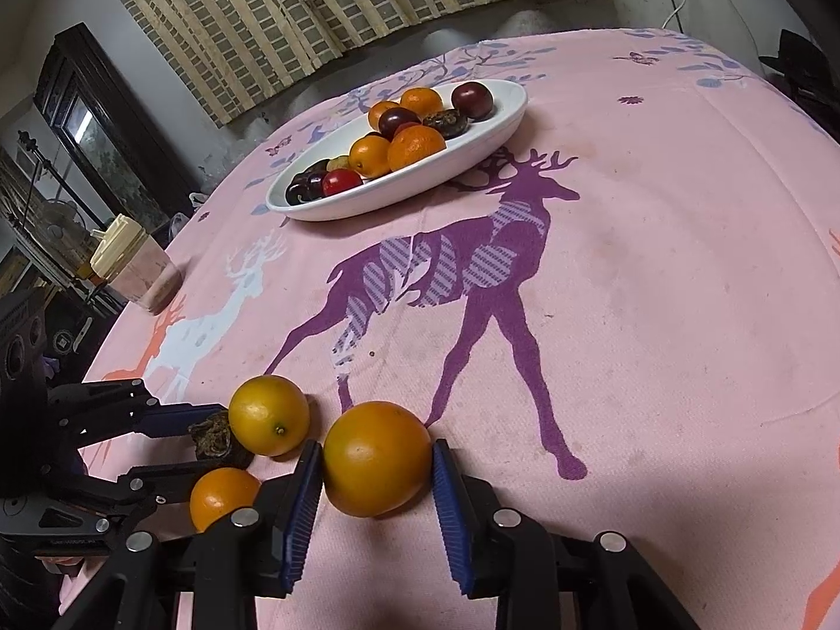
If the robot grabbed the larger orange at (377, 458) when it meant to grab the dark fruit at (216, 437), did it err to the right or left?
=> right
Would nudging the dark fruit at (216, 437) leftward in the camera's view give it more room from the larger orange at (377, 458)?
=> yes
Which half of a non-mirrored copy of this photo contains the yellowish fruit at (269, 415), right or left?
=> left
